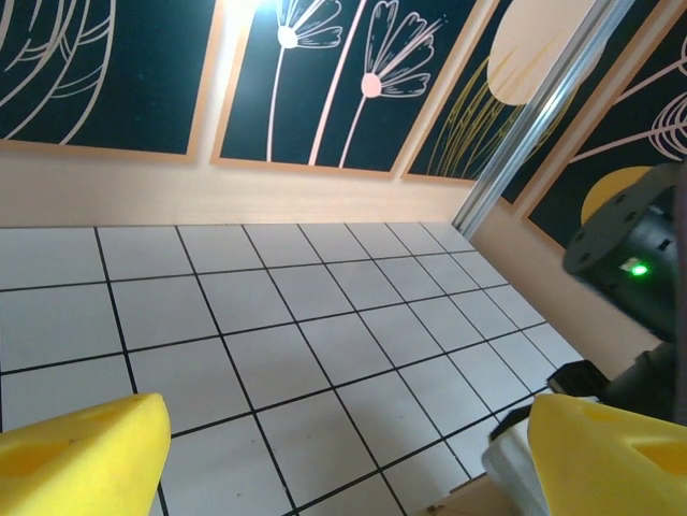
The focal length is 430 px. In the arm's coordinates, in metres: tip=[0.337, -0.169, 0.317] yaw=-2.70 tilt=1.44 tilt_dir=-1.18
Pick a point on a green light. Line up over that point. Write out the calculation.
Green light: pixel (640, 270)
Going straight down, the gripper lands: below the picture
Gap right in the picture ≈ 0.134 m
Gap up in the picture ≈ 0.097 m
Picture right, in the arm's axes = (cos(yaw), sin(yaw)) = (cos(-2.70), sin(-2.70)) = (-0.904, -0.427)
Picture up, in the arm's axes = (-sin(yaw), cos(yaw)) = (0.427, -0.904)
Move = gap right · picture right + gap up · picture up = 0.134 · (-0.904, -0.427) + 0.097 · (0.427, -0.904) = (-0.080, -0.145) m
Goal = tip + move = (0.337, -0.169) + (-0.080, -0.145) = (0.257, -0.314) m
Length of the move = √((-0.080)² + (-0.145)²) = 0.166 m
Already lined up (within 0.02 m)? 0.166 ≥ 0.02, so no
